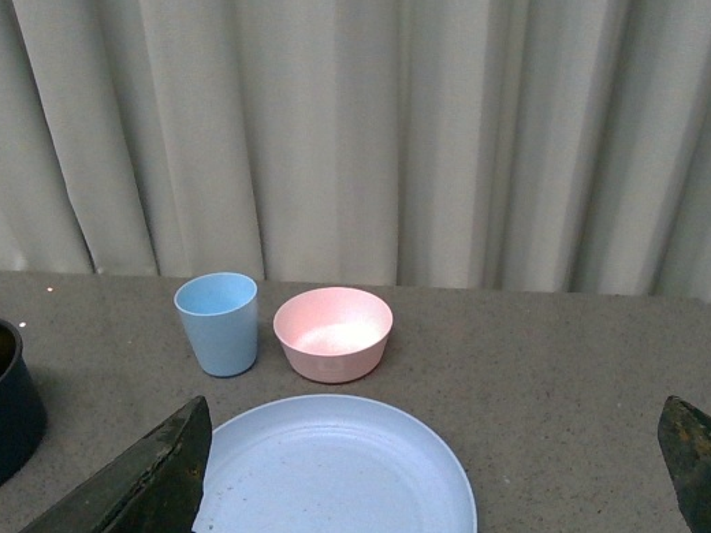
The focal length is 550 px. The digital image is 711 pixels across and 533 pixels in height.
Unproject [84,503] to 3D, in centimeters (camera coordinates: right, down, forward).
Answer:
(-3.6, 3.1, 7.1)

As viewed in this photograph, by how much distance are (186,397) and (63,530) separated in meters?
0.480

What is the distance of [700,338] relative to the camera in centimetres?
58.2

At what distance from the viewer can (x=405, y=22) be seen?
0.574 metres

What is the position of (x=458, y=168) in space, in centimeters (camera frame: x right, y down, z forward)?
(11.8, -11.2, 62.3)

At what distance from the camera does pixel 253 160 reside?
0.655 m

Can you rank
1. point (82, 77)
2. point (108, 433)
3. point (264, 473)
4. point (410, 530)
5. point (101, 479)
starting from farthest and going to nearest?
point (82, 77) > point (108, 433) > point (264, 473) > point (410, 530) > point (101, 479)

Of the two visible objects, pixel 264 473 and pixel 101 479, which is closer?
pixel 101 479

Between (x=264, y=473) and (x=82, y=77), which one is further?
(x=82, y=77)

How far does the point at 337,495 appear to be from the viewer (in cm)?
40.6

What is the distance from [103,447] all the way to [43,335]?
0.211m

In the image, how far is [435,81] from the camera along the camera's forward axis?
0.592 metres

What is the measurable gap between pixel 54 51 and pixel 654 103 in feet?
2.060

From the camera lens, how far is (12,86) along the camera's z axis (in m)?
0.615

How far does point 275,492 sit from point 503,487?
17.7cm

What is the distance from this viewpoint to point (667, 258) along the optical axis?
0.677 m

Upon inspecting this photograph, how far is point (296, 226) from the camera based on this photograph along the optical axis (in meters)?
0.680

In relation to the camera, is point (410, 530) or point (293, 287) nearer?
point (410, 530)

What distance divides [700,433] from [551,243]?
1.989ft

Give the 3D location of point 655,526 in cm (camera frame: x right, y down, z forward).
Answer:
(21.9, 19.0, 37.8)

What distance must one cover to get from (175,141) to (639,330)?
1.834ft

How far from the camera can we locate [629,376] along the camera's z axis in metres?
0.526

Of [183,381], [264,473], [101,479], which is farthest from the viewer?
[183,381]
